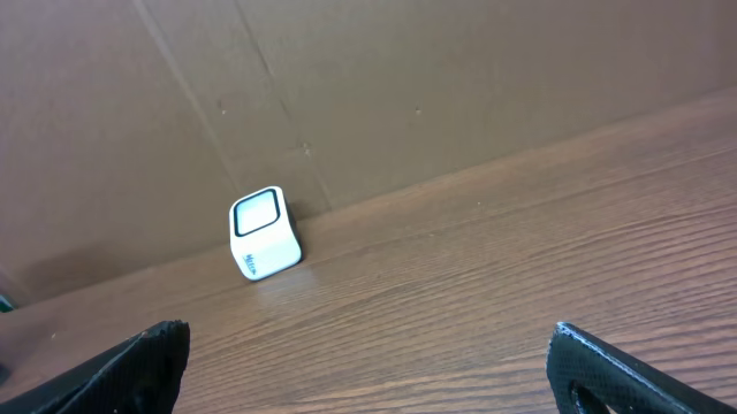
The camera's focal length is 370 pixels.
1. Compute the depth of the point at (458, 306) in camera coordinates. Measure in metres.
It's about 0.351 metres away.
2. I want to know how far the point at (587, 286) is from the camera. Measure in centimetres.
The point at (587, 286) sits about 31.5 centimetres away.
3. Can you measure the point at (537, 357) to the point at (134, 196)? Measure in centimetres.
My estimate is 71.2 centimetres.
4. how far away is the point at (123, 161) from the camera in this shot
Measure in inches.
Maybe 26.1 inches.
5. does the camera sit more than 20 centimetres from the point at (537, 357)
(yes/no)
yes
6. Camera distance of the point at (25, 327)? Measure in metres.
Its depth is about 0.714 metres.
